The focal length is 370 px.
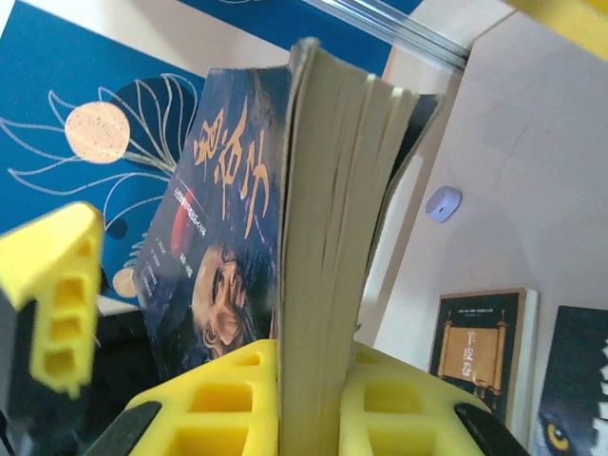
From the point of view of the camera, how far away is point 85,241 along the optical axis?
0.418 ft

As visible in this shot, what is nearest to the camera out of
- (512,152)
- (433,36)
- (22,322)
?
(22,322)

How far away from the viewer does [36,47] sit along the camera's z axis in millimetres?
597

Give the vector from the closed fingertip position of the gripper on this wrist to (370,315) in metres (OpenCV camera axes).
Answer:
(0.131, 0.137, 0.633)

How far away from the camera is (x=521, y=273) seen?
40.9 cm

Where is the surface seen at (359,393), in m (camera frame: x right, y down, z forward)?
(0.010, 0.030, 0.067)

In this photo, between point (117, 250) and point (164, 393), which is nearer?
point (164, 393)

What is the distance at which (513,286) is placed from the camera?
0.413 metres

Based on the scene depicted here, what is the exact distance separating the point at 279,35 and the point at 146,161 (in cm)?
33.0

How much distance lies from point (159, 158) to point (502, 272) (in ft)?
1.807

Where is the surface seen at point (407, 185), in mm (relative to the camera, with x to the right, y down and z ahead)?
(210, -85, 745)

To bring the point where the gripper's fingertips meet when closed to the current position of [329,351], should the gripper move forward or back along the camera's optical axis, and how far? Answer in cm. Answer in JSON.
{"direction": "back", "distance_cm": 2.5}

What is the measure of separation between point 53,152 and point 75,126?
0.055m

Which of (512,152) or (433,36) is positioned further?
(433,36)

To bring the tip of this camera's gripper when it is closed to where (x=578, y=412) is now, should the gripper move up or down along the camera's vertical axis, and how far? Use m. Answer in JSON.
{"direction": "down", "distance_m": 0.113}

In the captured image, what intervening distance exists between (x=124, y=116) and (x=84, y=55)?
4.55 inches

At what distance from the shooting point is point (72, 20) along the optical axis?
1.990ft

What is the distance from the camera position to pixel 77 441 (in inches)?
5.30

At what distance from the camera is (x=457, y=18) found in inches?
25.94

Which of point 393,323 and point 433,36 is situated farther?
point 433,36

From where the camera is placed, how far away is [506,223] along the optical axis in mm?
456

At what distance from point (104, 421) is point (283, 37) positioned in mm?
684

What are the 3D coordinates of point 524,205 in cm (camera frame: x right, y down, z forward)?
(26.4, -2.7, 43.8)

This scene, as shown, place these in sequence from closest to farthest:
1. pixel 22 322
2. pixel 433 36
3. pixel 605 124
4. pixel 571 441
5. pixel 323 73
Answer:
pixel 323 73, pixel 22 322, pixel 571 441, pixel 605 124, pixel 433 36

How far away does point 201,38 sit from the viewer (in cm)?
65.0

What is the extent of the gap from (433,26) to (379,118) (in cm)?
76.9

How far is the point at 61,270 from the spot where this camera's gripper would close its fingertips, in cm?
8.7
